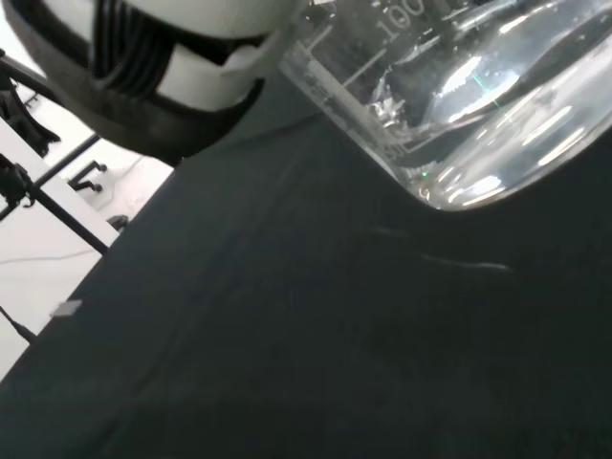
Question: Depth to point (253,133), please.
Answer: Looks like 72.2 cm.

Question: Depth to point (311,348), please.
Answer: Looks like 36.7 cm.

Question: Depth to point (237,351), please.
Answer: Looks like 40.4 cm.

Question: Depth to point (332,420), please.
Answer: Looks like 31.5 cm.

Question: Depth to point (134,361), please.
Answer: Looks like 46.4 cm.

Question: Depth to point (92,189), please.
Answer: Looks like 292.8 cm.

